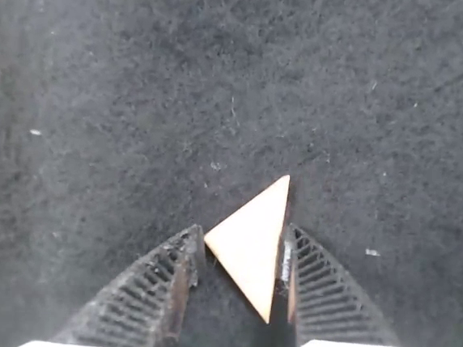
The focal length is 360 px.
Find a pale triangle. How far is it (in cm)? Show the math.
Position in the image: (252, 243)
Edges: (204, 238), (278, 249)
Span in pixels = sqrt((278 - 204)^2 + (249 - 238)^2) = 75 px
True span: about 2.5 cm
Distance from the camera = focal length * true span / span in pixels = 360 * 2.5 / 75 = 12.0 cm
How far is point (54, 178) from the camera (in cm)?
12.3
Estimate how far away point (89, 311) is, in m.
0.089
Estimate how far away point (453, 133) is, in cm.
12.3
